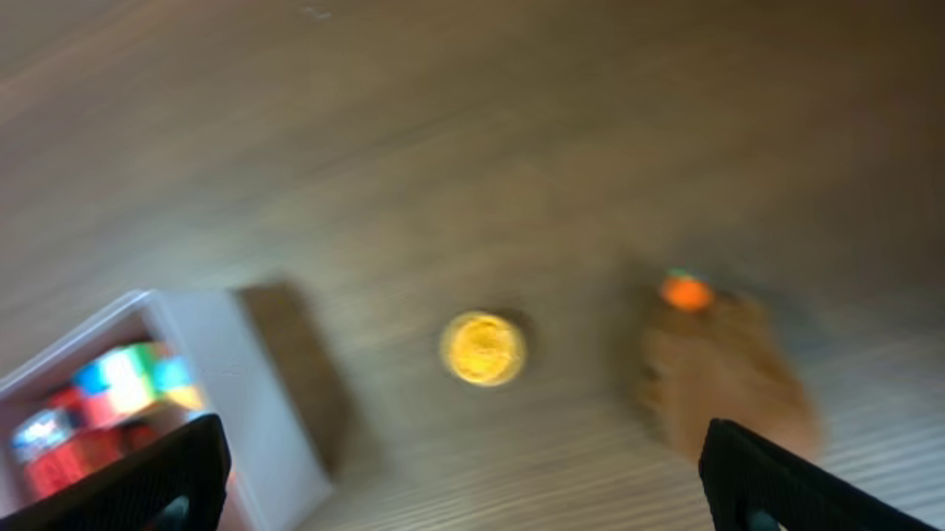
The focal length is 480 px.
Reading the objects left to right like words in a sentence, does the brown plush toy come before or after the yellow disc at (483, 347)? after
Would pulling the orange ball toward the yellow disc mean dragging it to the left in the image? yes
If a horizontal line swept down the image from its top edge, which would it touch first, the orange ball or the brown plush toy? the orange ball
